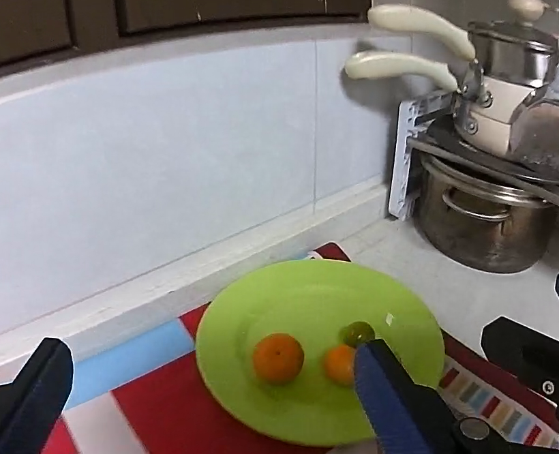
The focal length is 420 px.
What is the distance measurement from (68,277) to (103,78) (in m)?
0.166

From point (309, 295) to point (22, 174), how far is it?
0.956ft

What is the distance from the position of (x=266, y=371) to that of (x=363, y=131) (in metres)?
0.315

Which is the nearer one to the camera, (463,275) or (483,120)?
(483,120)

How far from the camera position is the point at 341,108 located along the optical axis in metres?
0.459

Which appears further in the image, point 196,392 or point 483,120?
point 483,120

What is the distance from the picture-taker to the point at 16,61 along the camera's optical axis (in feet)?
0.906

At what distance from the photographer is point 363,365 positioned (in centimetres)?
11.0

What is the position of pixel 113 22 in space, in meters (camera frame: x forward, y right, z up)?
(0.318, -0.141, 0.184)

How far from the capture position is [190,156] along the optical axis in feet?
1.160

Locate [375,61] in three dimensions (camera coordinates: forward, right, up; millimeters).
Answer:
(403, 103, 170)

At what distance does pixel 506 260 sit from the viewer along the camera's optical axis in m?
0.456

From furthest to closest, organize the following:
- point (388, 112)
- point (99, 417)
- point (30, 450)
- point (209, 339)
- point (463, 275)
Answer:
point (388, 112) > point (463, 275) > point (209, 339) > point (99, 417) > point (30, 450)

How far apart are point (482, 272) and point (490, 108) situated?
0.194 m

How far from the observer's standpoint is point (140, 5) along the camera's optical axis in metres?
0.325

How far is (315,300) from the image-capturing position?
41.8 centimetres

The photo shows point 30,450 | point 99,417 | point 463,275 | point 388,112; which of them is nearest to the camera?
point 30,450

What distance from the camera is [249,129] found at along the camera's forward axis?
38.4cm

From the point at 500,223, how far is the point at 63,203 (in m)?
0.441

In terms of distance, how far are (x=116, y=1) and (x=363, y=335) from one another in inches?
14.49

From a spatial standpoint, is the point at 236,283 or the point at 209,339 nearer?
the point at 209,339

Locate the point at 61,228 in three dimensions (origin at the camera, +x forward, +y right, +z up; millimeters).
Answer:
(296, -170, -1)

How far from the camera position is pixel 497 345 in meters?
0.139
